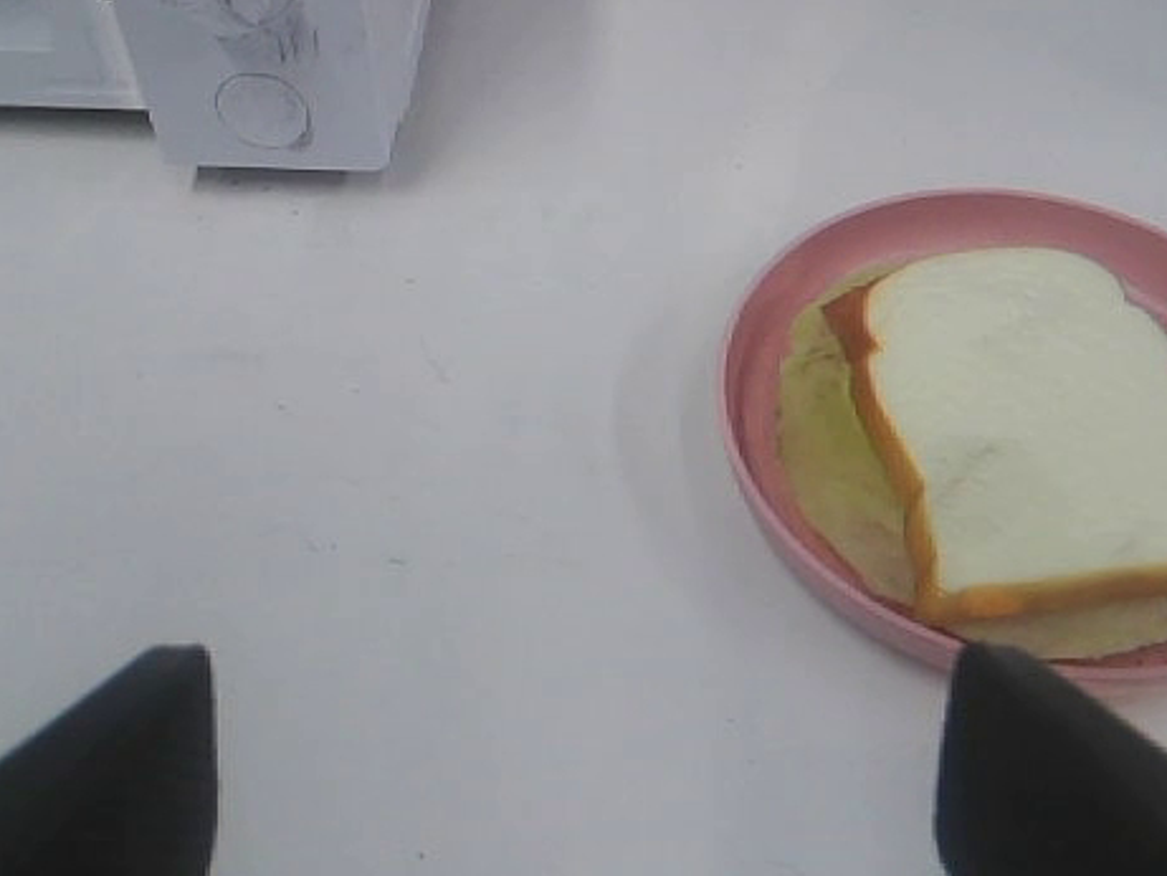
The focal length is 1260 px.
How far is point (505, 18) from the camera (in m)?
0.616
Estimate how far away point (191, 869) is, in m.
0.112
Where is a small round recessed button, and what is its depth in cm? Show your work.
Pixel: (264, 112)
Edges: (218, 111), (310, 111)
Size in the image = 310 - 218 = 92 px
Actual size ≈ 3.6 cm
Distance from the camera = focal length × actual size / size in the image = 1260 × 3.6 / 92 = 49.3 cm
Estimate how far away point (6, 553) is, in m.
0.420
